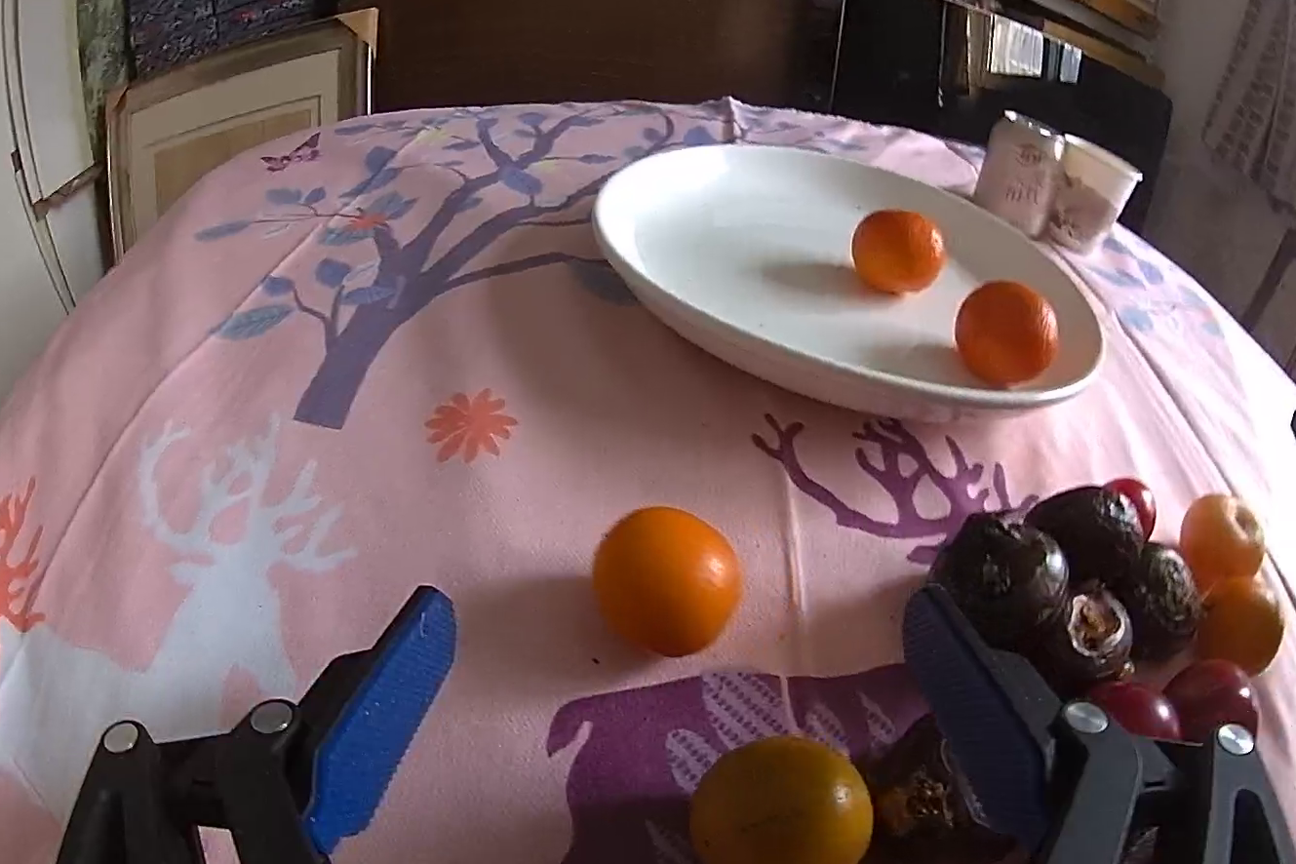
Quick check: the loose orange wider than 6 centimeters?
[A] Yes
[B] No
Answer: [B]
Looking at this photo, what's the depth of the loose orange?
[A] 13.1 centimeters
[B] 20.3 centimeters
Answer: [A]
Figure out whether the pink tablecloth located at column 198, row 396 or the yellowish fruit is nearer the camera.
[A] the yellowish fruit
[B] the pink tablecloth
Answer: [A]
